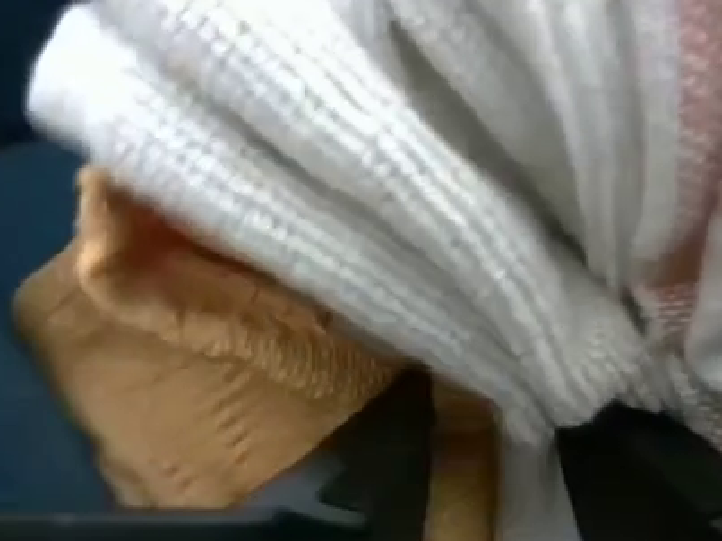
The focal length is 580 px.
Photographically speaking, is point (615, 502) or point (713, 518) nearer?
point (713, 518)

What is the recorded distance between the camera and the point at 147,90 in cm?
7.6

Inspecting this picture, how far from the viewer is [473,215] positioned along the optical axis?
7.0 cm

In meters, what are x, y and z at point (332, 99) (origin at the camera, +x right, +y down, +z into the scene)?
(-0.003, -0.020, 0.069)

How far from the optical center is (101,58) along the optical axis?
0.254ft

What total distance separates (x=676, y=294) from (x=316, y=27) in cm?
5.5

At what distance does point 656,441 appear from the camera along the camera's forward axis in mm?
69

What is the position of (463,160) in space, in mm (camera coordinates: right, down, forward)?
(13, -14, 72)

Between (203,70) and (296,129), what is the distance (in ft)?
0.042

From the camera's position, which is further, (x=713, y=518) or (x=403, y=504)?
(x=403, y=504)

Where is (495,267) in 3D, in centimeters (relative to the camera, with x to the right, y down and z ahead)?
(1.7, 0.0, 7.0)

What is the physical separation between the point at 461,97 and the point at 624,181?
2.3cm

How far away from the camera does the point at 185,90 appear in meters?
0.076

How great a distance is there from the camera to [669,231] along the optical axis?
69 millimetres

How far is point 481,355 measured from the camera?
0.250 ft

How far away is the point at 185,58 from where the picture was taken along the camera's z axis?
71 millimetres

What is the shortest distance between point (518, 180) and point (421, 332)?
0.078 ft

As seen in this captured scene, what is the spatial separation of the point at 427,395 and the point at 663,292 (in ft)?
0.127

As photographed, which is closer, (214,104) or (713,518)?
(713,518)

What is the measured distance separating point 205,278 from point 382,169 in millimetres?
40

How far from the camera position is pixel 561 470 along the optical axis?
0.300 feet
